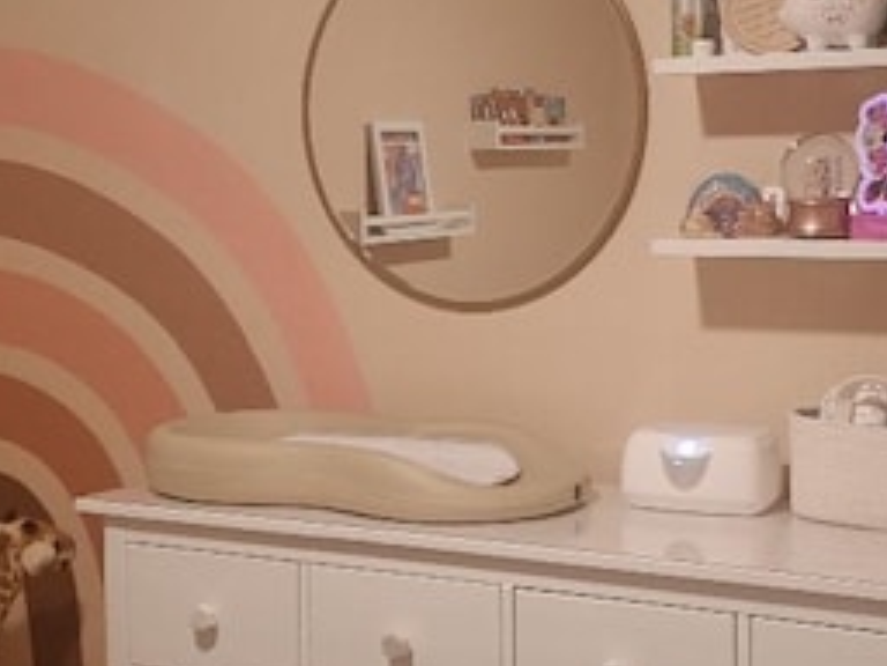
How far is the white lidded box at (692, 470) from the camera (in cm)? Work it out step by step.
Opposite edges: (618, 468), (785, 472)
Actual size ~ 23.2 cm
Size in the image = sqrt((785 - 618)**2 + (472 - 468)**2) = 167 px
Focal length ~ 1800 px
Depth = focal length * actual size / size in the image = 1800 * 23.2 / 167 = 250.1 cm
